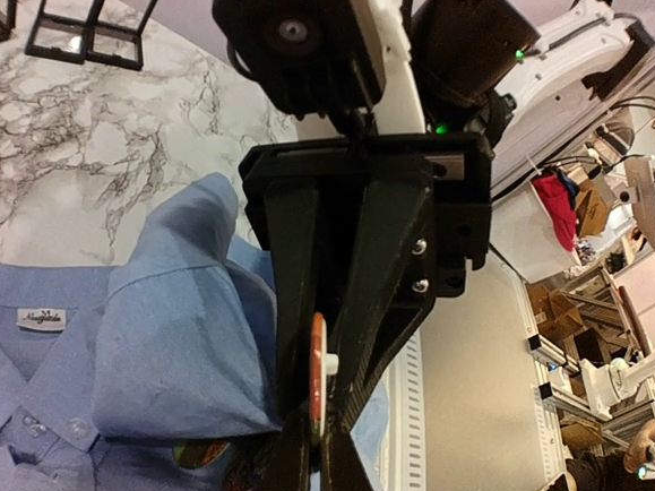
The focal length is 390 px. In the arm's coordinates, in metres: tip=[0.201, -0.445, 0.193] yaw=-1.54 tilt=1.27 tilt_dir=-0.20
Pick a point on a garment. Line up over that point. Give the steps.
Garment: pixel (31, 447)
Going straight down, the gripper lands at: (314, 428)
Error right in the picture ~ -0.071 m
Error up in the picture ~ -0.012 m
Picture right, in the arm's axes = (cos(yaw), sin(yaw)) = (cos(-1.54), sin(-1.54)) = (0.031, -1.000)
Picture up, in the arm's axes = (-sin(yaw), cos(yaw)) = (1.000, 0.031)
Move = error right * picture right + error up * picture up = -0.071 * (0.031, -1.000) + (-0.012) * (1.000, 0.031) = (-0.014, 0.071) m
Target = tip + move = (0.201, -0.445) + (-0.014, 0.071) = (0.187, -0.374) m
Length of the move = sqrt((-0.014)**2 + 0.071**2) = 0.072 m
Lined up already (within 0.02 m)? 0.072 >= 0.02, so no
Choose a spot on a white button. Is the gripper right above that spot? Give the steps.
White button: pixel (76, 425)
Going straight down, the gripper lands at: (314, 428)
Error right in the picture ~ -0.051 m
Error up in the picture ~ 0.009 m
Picture right, in the arm's axes = (cos(yaw), sin(yaw)) = (cos(-1.54), sin(-1.54)) = (0.031, -1.000)
Picture up, in the arm's axes = (-sin(yaw), cos(yaw)) = (1.000, 0.031)
Move = error right * picture right + error up * picture up = -0.051 * (0.031, -1.000) + 0.009 * (1.000, 0.031) = (0.007, 0.051) m
Target = tip + move = (0.201, -0.445) + (0.007, 0.051) = (0.208, -0.394) m
Length of the move = sqrt(0.007**2 + 0.051**2) = 0.051 m
Lined up (within 0.02 m)? 0.051 >= 0.02, so no
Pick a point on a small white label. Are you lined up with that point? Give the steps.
Small white label: pixel (31, 318)
Going straight down, the gripper lands at: (314, 428)
Error right in the picture ~ -0.098 m
Error up in the picture ~ 0.067 m
Picture right, in the arm's axes = (cos(yaw), sin(yaw)) = (cos(-1.54), sin(-1.54)) = (0.031, -1.000)
Picture up, in the arm's axes = (-sin(yaw), cos(yaw)) = (1.000, 0.031)
Move = error right * picture right + error up * picture up = -0.098 * (0.031, -1.000) + 0.067 * (1.000, 0.031) = (0.064, 0.100) m
Target = tip + move = (0.201, -0.445) + (0.064, 0.100) = (0.265, -0.345) m
Length of the move = sqrt(0.064**2 + 0.100**2) = 0.119 m
Lined up (within 0.02 m)? 0.119 >= 0.02, so no
